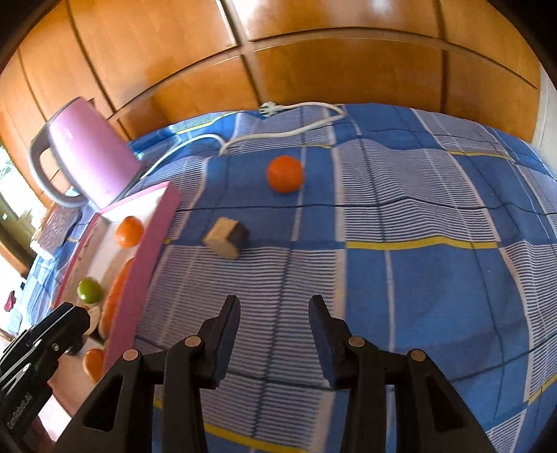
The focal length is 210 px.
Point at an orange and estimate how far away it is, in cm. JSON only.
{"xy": [285, 172], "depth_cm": 20.1}
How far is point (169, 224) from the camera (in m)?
0.233
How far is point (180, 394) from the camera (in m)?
0.049
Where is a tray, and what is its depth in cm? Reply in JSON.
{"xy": [99, 258], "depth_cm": 24.2}
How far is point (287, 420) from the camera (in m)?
0.096
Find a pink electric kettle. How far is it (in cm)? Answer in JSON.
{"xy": [97, 162], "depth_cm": 26.8}
